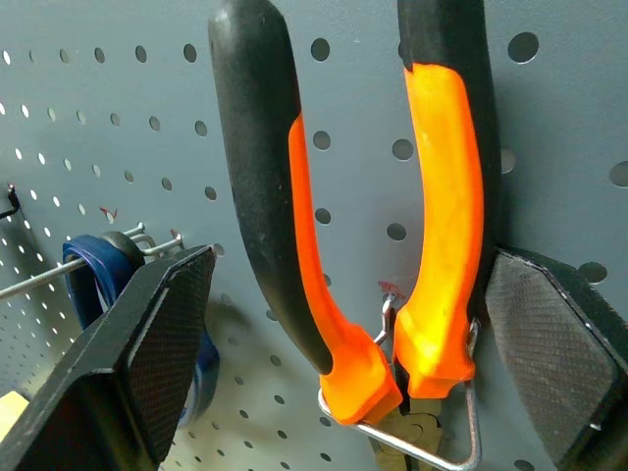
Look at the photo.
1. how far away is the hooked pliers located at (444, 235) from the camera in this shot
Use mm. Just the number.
87
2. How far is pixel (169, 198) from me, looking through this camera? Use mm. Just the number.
161
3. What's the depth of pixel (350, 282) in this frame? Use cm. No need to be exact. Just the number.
13
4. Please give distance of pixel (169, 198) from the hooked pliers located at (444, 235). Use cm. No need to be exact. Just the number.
12
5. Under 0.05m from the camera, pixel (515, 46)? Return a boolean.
False
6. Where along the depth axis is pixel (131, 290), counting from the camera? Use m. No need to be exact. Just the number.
0.07
